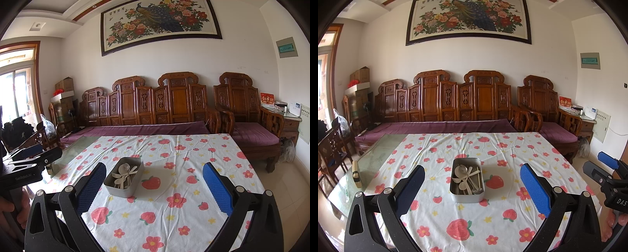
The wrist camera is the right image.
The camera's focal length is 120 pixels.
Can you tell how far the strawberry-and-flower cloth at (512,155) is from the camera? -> Around 0.645 m.
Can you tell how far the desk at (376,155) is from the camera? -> Around 0.595 m.
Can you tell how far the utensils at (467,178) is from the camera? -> Around 0.475 m.
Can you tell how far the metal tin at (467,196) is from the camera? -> Around 0.356 m.
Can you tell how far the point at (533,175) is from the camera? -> Around 0.088 m.
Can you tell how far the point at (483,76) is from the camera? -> Around 1.415 m.
